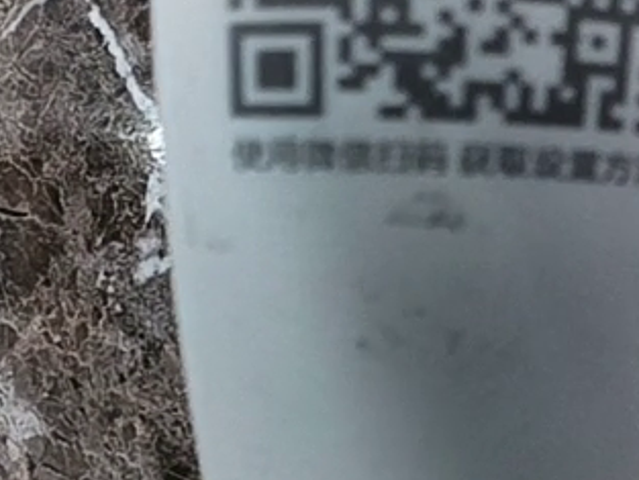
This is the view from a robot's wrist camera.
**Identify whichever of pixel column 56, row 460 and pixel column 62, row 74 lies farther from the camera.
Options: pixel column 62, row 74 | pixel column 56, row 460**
pixel column 62, row 74

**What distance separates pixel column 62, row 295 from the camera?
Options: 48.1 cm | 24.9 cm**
24.9 cm

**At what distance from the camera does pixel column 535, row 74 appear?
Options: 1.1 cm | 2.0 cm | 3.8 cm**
3.8 cm

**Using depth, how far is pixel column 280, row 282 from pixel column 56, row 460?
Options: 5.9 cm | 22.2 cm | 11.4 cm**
22.2 cm

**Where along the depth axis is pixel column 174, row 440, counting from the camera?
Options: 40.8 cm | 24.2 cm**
24.2 cm

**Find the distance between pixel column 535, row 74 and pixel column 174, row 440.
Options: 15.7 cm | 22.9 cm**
22.9 cm

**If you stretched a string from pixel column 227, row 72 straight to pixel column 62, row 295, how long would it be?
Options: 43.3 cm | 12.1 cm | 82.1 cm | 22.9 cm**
22.9 cm

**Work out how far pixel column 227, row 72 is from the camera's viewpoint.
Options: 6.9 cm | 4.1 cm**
4.1 cm

